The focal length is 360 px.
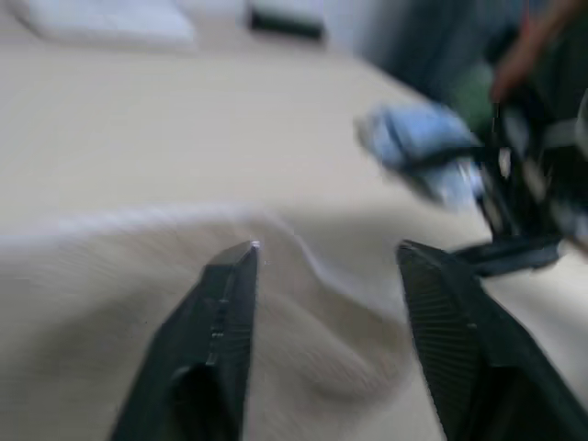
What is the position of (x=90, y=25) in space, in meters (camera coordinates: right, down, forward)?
(-0.233, -0.228, 0.412)

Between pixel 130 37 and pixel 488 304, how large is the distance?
510mm

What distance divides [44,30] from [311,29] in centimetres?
51.7

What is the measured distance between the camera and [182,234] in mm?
232

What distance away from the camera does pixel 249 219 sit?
26.3 centimetres

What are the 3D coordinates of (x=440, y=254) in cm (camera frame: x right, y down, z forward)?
(3.5, 0.7, 8.8)

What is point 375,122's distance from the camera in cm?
45.6

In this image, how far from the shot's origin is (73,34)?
40.8 cm

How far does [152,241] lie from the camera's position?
220 millimetres

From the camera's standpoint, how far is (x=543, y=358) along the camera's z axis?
62 mm

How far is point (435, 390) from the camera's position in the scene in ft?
0.26

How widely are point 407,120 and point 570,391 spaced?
0.43 metres

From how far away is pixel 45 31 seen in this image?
39.2 cm

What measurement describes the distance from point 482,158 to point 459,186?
189 mm

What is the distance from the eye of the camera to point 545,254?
17.2cm

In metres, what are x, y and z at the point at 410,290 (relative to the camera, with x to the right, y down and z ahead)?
(0.031, 0.018, 0.098)
